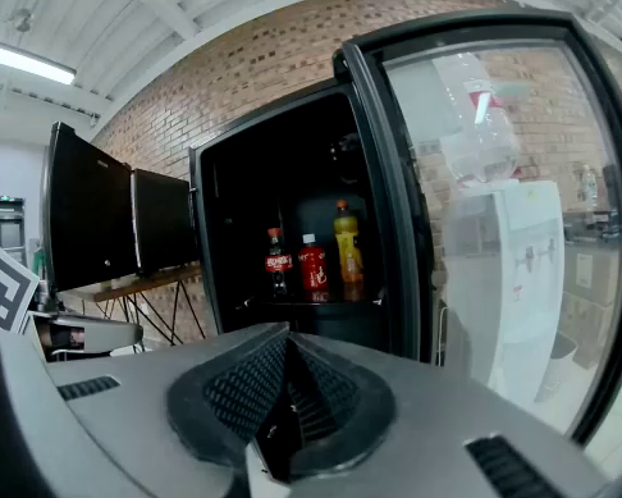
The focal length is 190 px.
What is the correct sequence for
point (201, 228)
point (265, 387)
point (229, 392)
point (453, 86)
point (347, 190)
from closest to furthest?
point (229, 392)
point (265, 387)
point (453, 86)
point (201, 228)
point (347, 190)

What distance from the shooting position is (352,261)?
0.488m

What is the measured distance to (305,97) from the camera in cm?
27.1

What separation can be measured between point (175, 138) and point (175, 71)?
0.757 metres

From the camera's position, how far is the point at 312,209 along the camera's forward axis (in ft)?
1.987

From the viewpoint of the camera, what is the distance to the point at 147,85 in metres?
1.126

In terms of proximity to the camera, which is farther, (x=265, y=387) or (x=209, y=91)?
(x=209, y=91)

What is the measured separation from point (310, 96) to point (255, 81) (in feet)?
3.634

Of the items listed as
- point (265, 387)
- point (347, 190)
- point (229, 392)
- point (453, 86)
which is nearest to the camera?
point (229, 392)

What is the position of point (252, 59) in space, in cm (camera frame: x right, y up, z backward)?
(-37.5, 128.0, -92.2)

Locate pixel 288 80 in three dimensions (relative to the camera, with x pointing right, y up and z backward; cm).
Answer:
(-11.7, 100.2, -90.1)

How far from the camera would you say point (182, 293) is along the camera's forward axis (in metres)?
1.173

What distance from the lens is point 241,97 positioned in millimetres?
972

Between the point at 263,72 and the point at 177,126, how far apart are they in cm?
76.4

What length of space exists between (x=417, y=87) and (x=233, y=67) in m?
1.453

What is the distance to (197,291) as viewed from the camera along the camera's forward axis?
3.757ft

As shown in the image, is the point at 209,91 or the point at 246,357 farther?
the point at 209,91

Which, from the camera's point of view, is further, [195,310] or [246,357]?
[195,310]

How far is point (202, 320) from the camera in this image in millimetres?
1164

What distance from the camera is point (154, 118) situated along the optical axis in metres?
1.136

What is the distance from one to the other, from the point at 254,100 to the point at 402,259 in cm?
127.5

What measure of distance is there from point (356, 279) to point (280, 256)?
0.671 ft

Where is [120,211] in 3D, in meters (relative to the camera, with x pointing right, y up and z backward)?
(-0.818, 0.144, -0.604)
